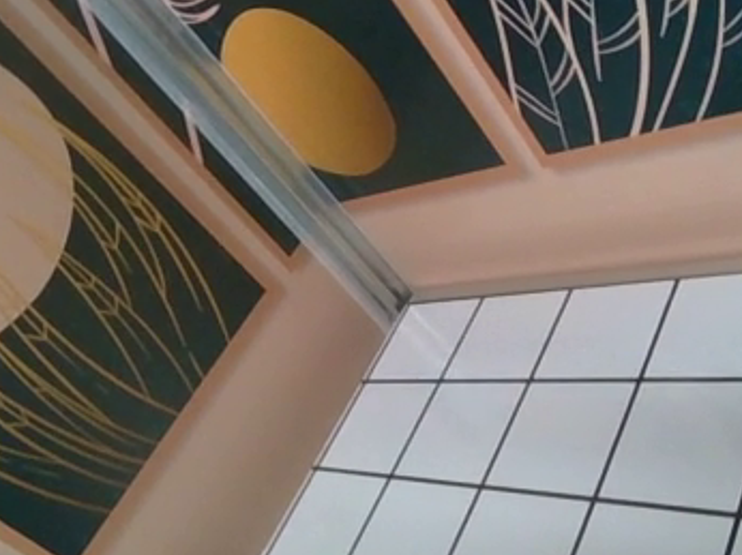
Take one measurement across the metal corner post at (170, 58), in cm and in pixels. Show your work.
Actual size ≈ 5.5 cm
Edge pixels: (150, 77), (196, 36)
Apparent size = √((196 − 150)² + (77 − 36)²) = 62 px
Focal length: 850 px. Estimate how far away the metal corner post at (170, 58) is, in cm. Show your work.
Distance from the camera = focal length × actual size ÷ apparent size = 850 × 5.5 ÷ 62 = 75.4 cm
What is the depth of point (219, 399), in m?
0.79
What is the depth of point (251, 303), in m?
0.82
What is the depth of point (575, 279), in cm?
73.9
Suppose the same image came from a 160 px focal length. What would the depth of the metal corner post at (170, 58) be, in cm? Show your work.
Distance from the camera = focal length × actual size ÷ apparent size = 160 × 5.5 ÷ 62 = 14.2 cm
